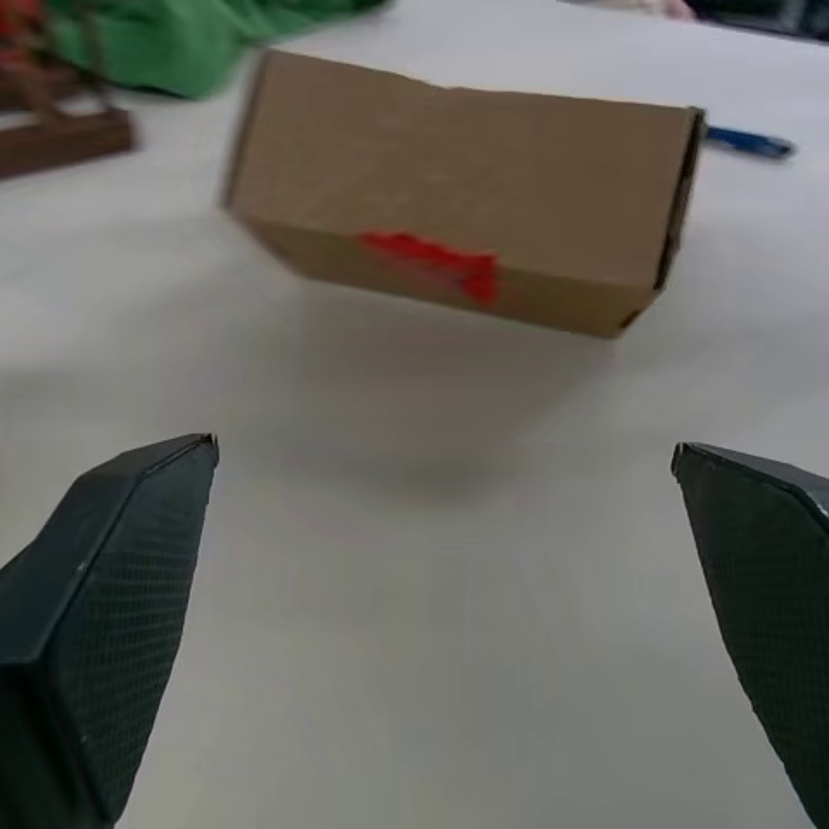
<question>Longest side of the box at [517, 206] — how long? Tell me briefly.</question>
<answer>A ruler laid along the box at [517, 206] would read about 14.4 cm.</answer>
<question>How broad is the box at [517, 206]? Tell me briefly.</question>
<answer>Side to side, the width of the box at [517, 206] is about 7.5 cm.</answer>
